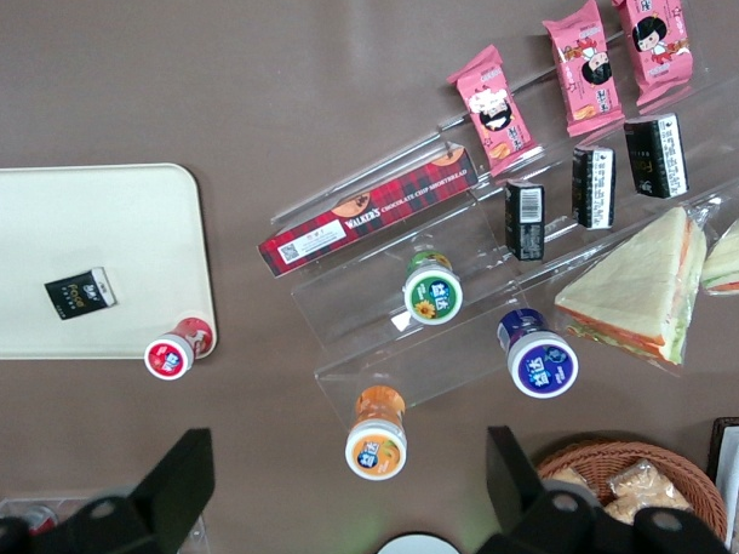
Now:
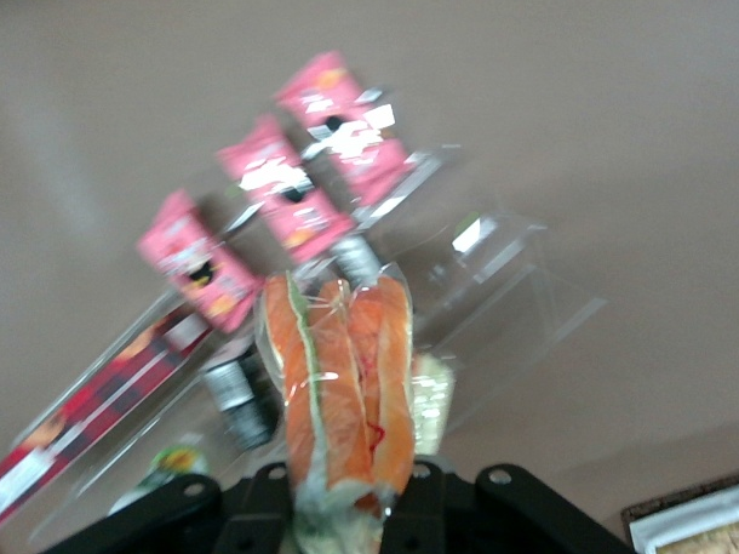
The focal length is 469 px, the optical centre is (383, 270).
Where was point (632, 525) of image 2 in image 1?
[728, 428]
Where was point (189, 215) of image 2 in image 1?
[500, 68]
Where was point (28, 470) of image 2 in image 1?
[327, 234]
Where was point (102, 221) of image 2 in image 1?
[396, 57]
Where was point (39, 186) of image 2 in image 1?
[355, 11]
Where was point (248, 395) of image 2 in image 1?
[538, 218]
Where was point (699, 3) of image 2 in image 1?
out of view
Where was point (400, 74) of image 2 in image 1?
[689, 1]
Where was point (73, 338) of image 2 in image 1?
[337, 151]
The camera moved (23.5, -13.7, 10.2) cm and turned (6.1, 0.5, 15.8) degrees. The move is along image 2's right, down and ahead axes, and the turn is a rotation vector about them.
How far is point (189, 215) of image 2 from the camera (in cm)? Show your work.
Same point in image 1: (500, 68)
Lens distortion: small
Corrected for the turn = (500, 68) rotated by (-6.1, -0.5, -15.8) degrees = (441, 102)
Disparity in x = 441 - 189 = 252 px
Pixels from centre = 441 - 383 = 58 px
Depth = (focal length * move right - pixels from centre * move ahead) / disparity = (469 * 23.5 - 58 * 10.2) / 252 = (11021.5 - 591.6) / 252 = 10429.9 / 252 = 41.4 cm
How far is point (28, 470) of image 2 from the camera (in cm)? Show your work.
Same point in image 1: (327, 234)
Lens distortion: small
Corrected for the turn = (327, 234) rotated by (-6.1, -0.5, -15.8) degrees = (322, 301)
Disparity in x = 322 - 28 = 294 px
Pixels from centre = 322 - 383 = -61 px
Depth = (focal length * move right - pixels from centre * move ahead) / disparity = (469 * 23.5 - (-61) * 10.2) / 294 = (11021.5 - (-622.2)) / 294 = 11643.7 / 294 = 39.6 cm
